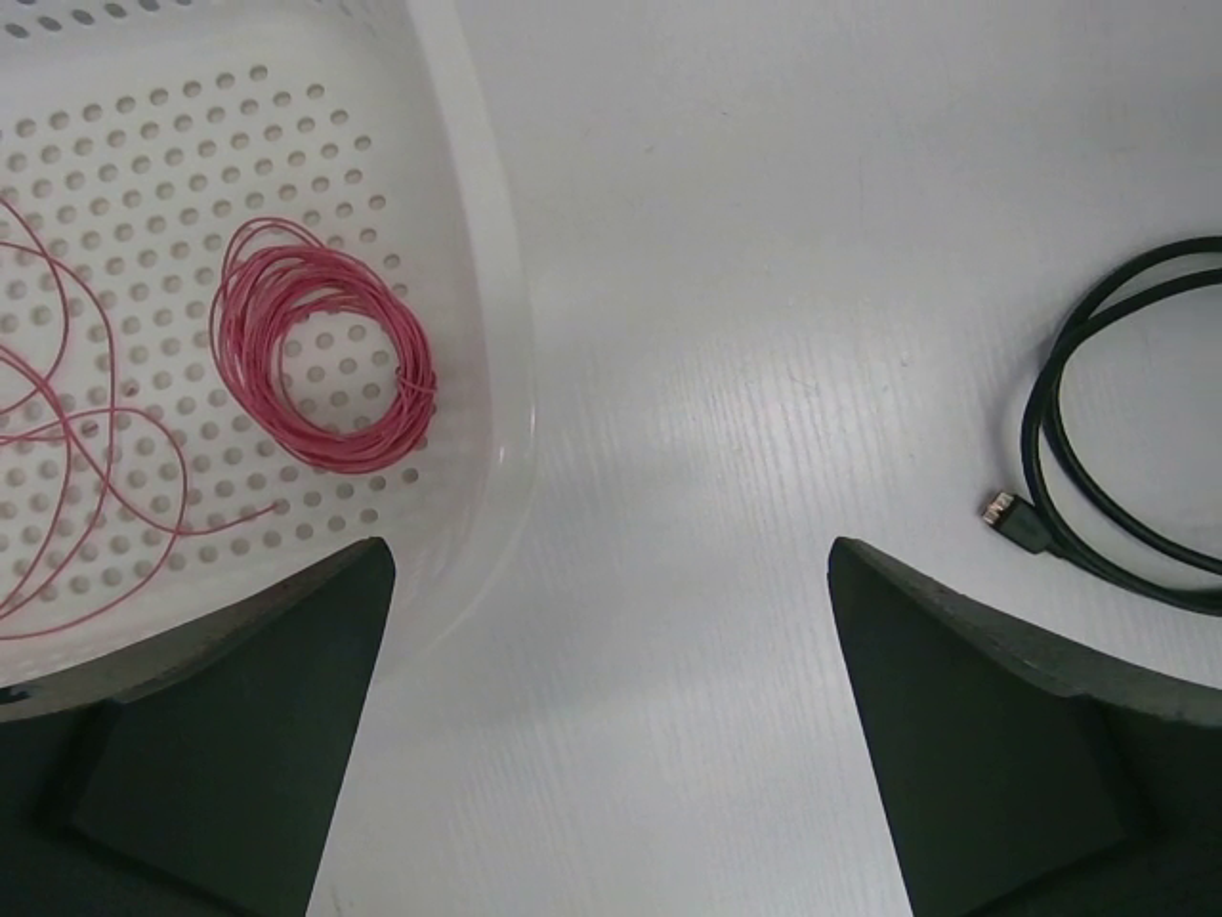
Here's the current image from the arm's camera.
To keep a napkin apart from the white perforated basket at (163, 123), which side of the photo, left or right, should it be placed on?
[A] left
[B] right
B
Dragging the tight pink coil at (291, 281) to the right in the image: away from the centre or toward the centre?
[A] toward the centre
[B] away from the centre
A
